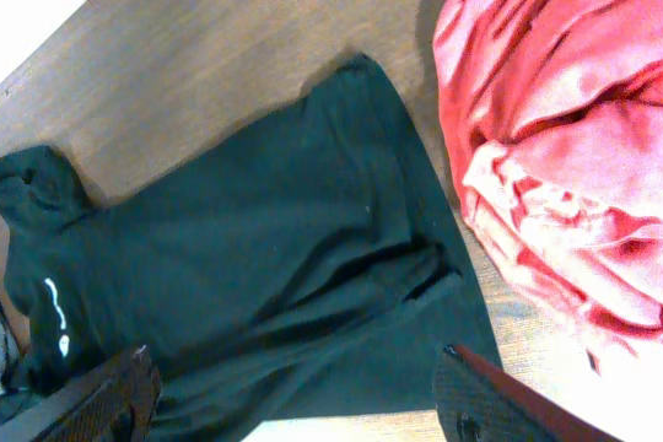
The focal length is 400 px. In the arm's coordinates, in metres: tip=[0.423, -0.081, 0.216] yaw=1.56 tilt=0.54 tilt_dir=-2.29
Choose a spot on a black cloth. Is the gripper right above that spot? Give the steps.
Black cloth: at (276, 265)
Where the gripper would land: (418, 243)
Offset right in the image ≈ -0.119 m
Offset up in the image ≈ -0.028 m
Image right, in the arm's axes = (cos(yaw), sin(yaw)) = (cos(1.56), sin(1.56)) = (0.011, 1.000)
Image up, in the arm's axes = (-sin(yaw), cos(yaw)) = (-1.000, 0.011)
Move = offset right × image right + offset up × image up = -0.119 × (0.011, 1.000) + (-0.028) × (-1.000, 0.011) = (0.027, -0.119) m
Target = tip + move = (0.423, -0.081) + (0.027, -0.119) = (0.450, -0.200) m
Distance to move = √(0.027² + (-0.119)²) = 0.122 m
Lined up (within 0.02 m)? 0.122 ≥ 0.02, so no
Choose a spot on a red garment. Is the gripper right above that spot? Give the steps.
Red garment: at (562, 69)
Where the gripper would land: (418, 243)
Offset right in the image ≈ 0.074 m
Offset up in the image ≈ 0.099 m
Image right, in the arm's axes = (cos(yaw), sin(yaw)) = (cos(1.56), sin(1.56)) = (0.011, 1.000)
Image up, in the arm's axes = (-sin(yaw), cos(yaw)) = (-1.000, 0.011)
Move = offset right × image right + offset up × image up = 0.074 × (0.011, 1.000) + 0.099 × (-1.000, 0.011) = (-0.098, 0.075) m
Target = tip + move = (0.423, -0.081) + (-0.098, 0.075) = (0.325, -0.006) m
Distance to move = √((-0.098)² + 0.075²) = 0.123 m
Lined up (within 0.02 m)? 0.123 ≥ 0.02, so no
